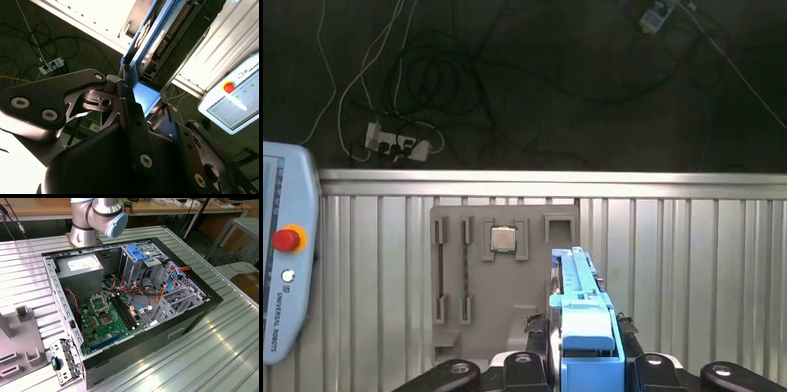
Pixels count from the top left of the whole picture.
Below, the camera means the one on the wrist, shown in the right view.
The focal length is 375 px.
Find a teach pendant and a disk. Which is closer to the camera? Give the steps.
Teach pendant: at (276, 277), depth ≈ 48.8 cm
Disk: at (581, 332), depth ≈ 12.5 cm
Depths: 12.5 < 48.8
Answer: disk
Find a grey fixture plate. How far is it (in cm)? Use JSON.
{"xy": [496, 273], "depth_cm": 52.0}
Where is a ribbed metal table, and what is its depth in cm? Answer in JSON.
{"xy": [721, 273], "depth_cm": 53.4}
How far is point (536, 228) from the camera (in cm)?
51.9
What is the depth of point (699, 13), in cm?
135.2
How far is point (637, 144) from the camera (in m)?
1.371
